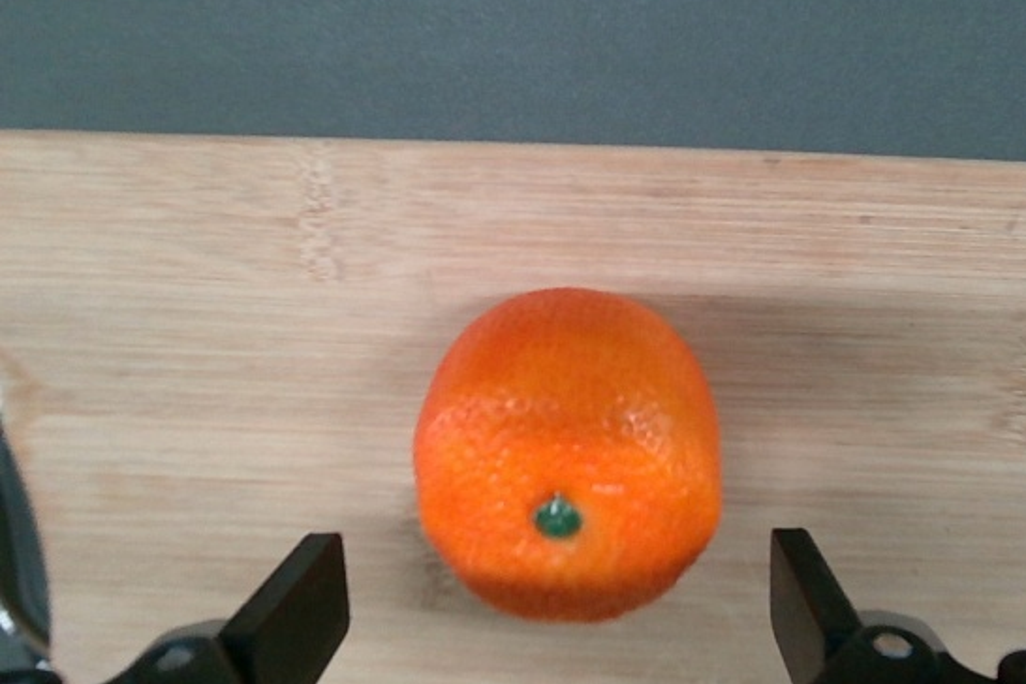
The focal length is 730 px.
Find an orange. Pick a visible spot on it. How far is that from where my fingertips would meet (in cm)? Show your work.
Where the fingertips would meet: pixel (561, 578), depth ~ 16.4 cm
Orange: pixel (566, 436), depth ~ 13.4 cm
Forward = object depth - fingertip depth = 13.4 - 16.4 = -3.0 cm
Right of the fingertips ~ 0.3 cm
Down from the fingertips ~ -3.8 cm
Straight-line distance = sqrt(forward**2 + right**2 + down**2) = sqrt((-3.0)**2 + 0.3**2 + (-3.8)**2) = 4.9 cm
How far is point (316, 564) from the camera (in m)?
0.137
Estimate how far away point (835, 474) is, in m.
0.192
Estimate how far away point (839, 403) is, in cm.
18.7
